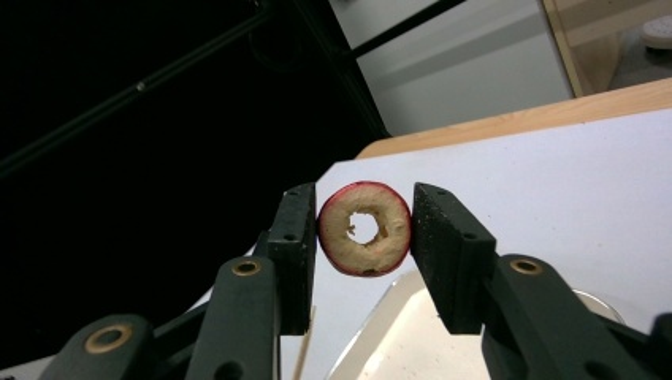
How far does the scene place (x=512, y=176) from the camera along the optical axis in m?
0.328

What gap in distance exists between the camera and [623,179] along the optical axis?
252 millimetres

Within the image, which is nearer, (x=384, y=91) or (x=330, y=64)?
(x=330, y=64)

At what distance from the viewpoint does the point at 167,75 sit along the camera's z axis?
3.795ft

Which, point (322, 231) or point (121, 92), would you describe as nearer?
point (322, 231)

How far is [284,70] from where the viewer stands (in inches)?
56.25

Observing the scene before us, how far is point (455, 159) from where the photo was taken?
0.416 m

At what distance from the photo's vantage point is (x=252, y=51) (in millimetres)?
1345

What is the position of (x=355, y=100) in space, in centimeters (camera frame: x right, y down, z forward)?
(9.1, -39.7, 153.6)

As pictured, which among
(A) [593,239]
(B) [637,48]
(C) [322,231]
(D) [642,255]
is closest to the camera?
(C) [322,231]

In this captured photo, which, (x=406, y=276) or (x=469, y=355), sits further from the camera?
(x=406, y=276)

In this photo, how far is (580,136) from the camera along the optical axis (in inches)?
12.51

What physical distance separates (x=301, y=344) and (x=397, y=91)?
1.624 meters

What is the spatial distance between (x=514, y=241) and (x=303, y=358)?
19.7 centimetres

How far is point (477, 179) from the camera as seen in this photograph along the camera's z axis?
1.170 ft

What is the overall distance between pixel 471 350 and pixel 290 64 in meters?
1.410

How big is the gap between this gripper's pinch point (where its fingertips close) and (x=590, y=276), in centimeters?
18.2

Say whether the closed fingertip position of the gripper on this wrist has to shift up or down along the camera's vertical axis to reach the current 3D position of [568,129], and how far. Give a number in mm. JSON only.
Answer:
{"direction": "up", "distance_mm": 66}

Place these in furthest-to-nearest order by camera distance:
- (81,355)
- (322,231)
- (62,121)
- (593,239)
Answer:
(62,121) > (593,239) > (322,231) > (81,355)

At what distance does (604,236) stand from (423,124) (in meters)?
1.616

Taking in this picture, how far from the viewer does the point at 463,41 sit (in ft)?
4.626

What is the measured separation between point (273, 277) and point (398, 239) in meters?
0.033

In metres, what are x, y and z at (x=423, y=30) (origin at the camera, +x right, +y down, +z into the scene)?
(0.384, -0.688, 1.486)

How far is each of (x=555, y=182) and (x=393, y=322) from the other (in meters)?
0.179

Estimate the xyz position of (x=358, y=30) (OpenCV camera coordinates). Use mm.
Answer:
(110, -742, 1605)

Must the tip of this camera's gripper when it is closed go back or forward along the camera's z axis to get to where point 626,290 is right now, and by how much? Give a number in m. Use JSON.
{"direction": "forward", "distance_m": 0.079}

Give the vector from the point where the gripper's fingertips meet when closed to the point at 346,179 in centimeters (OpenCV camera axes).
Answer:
(0.9, -2.3, 44.9)
